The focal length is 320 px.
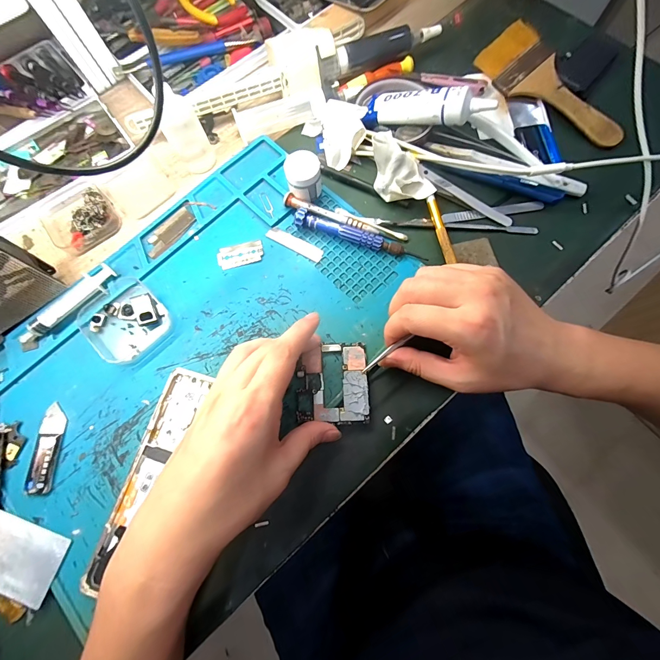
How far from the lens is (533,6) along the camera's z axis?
0.386 meters

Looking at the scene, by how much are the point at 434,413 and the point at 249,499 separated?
0.152 metres

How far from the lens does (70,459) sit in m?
0.257

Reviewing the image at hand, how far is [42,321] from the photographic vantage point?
0.276m

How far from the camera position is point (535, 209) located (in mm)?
303

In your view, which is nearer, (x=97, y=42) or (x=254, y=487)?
(x=254, y=487)

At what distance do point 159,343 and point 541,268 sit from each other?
1.134ft

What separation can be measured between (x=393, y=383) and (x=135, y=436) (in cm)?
21.5

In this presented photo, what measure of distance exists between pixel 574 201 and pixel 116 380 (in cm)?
44.7

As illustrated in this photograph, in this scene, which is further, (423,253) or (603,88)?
(603,88)

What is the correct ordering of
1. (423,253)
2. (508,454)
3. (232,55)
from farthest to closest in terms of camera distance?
(508,454) > (232,55) > (423,253)

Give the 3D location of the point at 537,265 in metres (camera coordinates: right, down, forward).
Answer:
(0.186, -0.058, 0.288)

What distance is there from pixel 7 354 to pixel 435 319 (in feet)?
1.181

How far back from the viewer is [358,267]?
0.295 metres

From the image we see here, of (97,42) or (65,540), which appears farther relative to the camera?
(97,42)

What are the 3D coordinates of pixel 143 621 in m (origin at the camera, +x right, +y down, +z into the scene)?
(-0.091, 0.141, 0.156)

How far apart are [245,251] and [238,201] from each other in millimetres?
56

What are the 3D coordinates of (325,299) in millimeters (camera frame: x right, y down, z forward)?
(-4, -27, 286)

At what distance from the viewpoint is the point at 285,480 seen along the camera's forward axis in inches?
8.22

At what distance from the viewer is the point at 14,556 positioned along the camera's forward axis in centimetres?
23.9

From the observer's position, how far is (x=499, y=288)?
0.216m

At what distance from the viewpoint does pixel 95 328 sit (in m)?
0.281

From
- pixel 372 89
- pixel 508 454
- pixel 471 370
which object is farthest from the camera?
pixel 508 454
